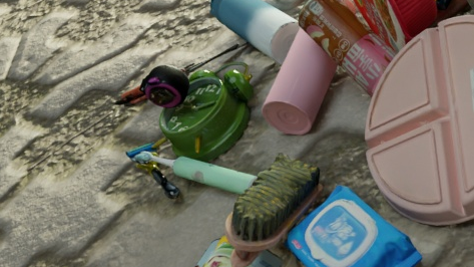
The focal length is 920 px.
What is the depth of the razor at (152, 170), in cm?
121.0
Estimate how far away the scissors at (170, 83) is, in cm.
131.1
